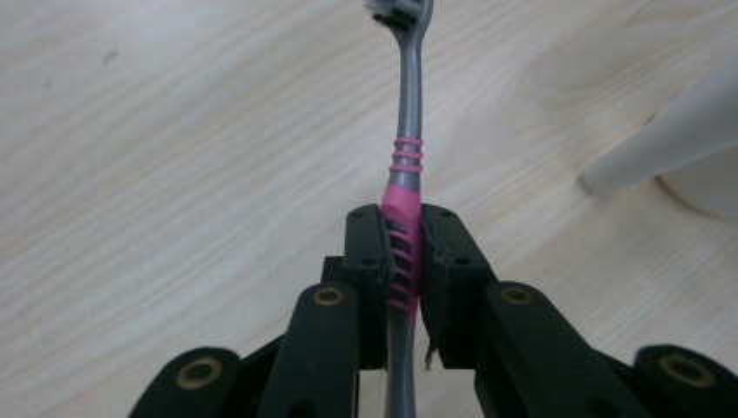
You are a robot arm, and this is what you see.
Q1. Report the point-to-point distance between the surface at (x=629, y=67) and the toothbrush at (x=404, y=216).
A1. 191mm.

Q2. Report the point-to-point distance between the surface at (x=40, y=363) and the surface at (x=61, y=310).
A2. 21mm.

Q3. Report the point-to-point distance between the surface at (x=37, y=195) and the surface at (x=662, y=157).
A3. 267mm.

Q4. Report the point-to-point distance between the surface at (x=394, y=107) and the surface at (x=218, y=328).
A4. 135mm.

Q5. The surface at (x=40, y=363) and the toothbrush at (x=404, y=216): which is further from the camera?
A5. The surface at (x=40, y=363).

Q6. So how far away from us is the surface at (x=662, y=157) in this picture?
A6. 140mm.

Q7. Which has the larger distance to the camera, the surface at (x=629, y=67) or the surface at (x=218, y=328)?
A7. The surface at (x=629, y=67).

